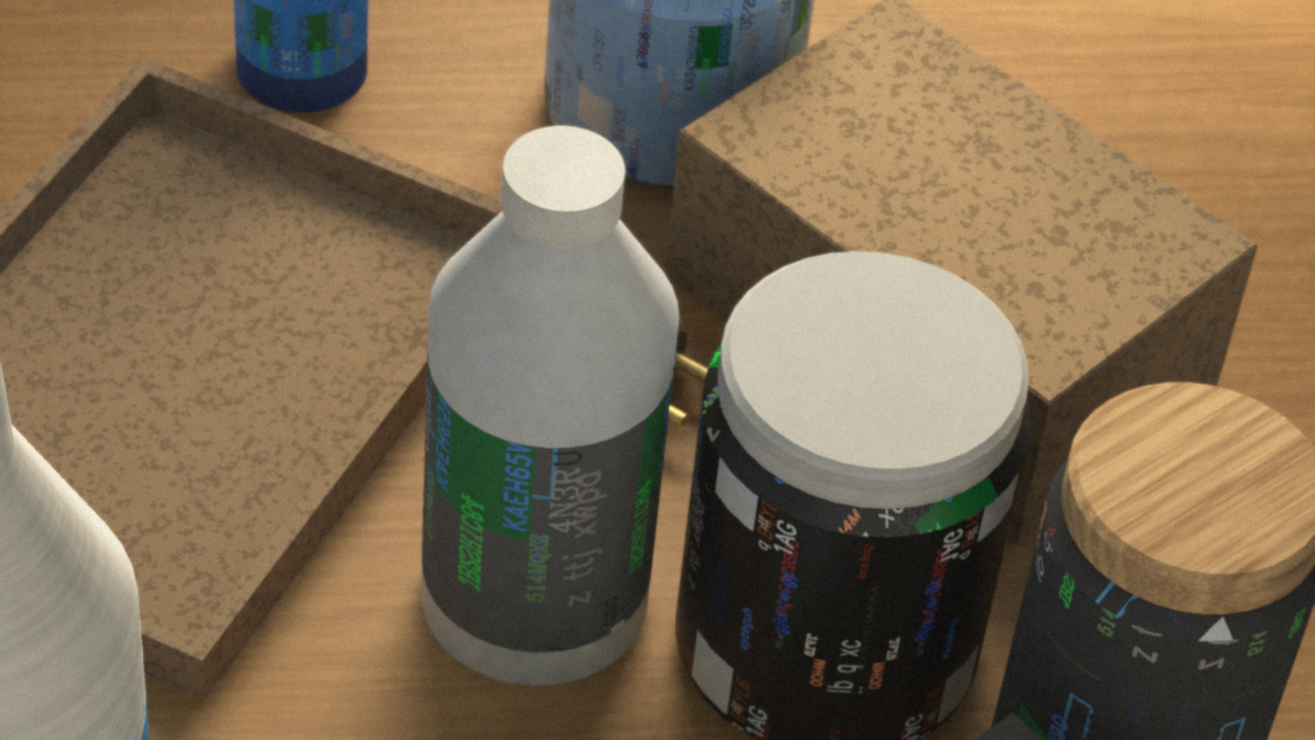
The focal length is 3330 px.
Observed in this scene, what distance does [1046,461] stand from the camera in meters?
0.946

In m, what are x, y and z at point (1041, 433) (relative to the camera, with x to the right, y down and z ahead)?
(0.107, 0.018, 0.932)

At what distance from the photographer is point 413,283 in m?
1.018

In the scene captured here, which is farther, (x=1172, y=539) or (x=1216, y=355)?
(x=1216, y=355)

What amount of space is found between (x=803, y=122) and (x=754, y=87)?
2.0 cm

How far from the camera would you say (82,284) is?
1.008 metres

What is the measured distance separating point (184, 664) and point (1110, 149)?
314mm

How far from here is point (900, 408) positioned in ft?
2.750

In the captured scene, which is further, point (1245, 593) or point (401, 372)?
point (401, 372)

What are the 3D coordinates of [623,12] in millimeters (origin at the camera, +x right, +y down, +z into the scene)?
(-10, -108, 1004)

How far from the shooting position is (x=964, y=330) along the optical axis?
85.8 centimetres

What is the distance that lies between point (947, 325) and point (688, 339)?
6.66 inches

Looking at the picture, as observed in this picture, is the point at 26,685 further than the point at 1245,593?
No

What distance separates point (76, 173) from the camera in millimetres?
1031

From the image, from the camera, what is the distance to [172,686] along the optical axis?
35.97 inches

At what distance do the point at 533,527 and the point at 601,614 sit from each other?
0.155ft

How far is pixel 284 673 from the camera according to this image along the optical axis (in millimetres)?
919

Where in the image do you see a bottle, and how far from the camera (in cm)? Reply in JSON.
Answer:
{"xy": [546, 422], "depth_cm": 84.1}

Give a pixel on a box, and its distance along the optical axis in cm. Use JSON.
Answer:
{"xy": [965, 206], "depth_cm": 97.2}
